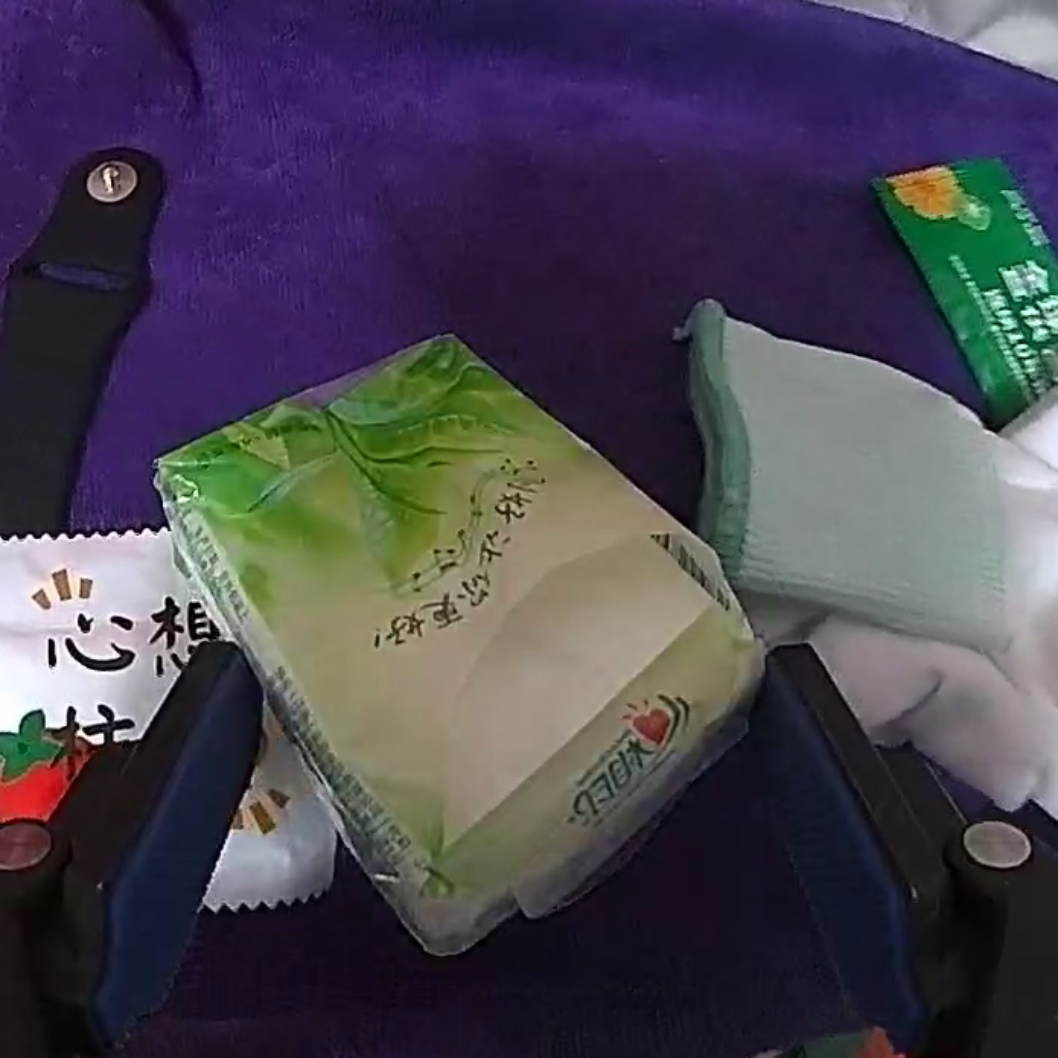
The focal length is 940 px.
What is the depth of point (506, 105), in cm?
20.2
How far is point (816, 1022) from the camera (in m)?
0.128
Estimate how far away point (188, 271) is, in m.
0.171
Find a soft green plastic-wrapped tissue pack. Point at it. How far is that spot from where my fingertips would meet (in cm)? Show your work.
Where the fingertips would meet: pixel (503, 663), depth ≈ 13.1 cm
Soft green plastic-wrapped tissue pack: pixel (500, 656), depth ≈ 10.4 cm
Ahead = object depth - fingertip depth = 10.4 - 13.1 = -2.7 cm
Right of the fingertips ≈ 0.0 cm
Down from the fingertips ≈ -0.8 cm
Total distance = sqrt(ahead^2 + right^2 + down^2) = sqrt((-2.7)^2 + 0.0^2 + (-0.8)^2) = 2.8 cm
